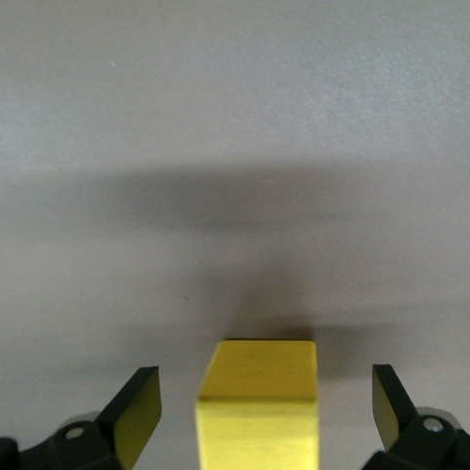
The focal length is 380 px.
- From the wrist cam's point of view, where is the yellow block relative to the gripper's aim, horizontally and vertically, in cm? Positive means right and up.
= (-0.3, -1.3)
